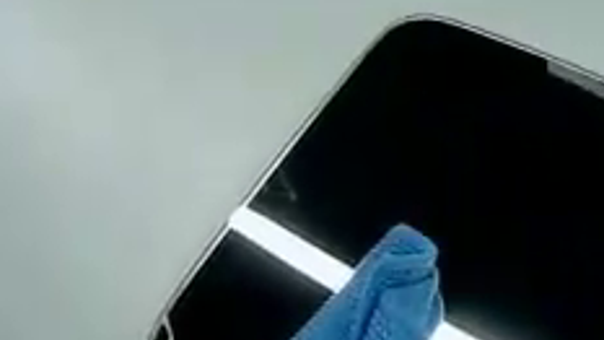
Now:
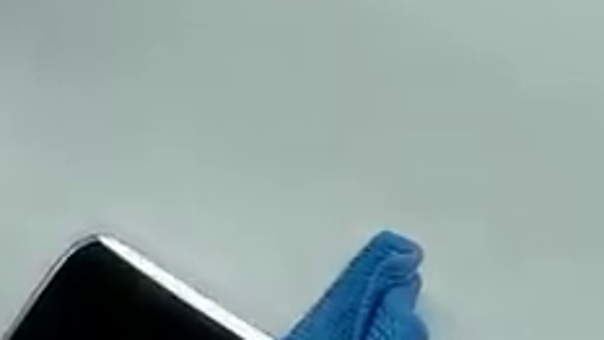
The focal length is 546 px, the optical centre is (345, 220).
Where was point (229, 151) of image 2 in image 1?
out of view
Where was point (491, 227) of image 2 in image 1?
out of view
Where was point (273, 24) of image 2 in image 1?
out of view
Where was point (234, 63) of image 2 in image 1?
out of view
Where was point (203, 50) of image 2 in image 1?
out of view
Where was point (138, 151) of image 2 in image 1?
out of view
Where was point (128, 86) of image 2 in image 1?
out of view
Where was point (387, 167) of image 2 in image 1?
out of view
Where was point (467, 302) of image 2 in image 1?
out of view
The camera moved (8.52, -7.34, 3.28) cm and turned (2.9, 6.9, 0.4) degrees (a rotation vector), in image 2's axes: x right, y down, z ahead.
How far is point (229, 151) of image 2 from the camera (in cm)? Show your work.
In image 1: out of view, so can't triangulate
Estimated depth ≈ 18.7 cm
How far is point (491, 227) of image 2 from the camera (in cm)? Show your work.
In image 1: out of view, so can't triangulate
Estimated depth ≈ 16.3 cm
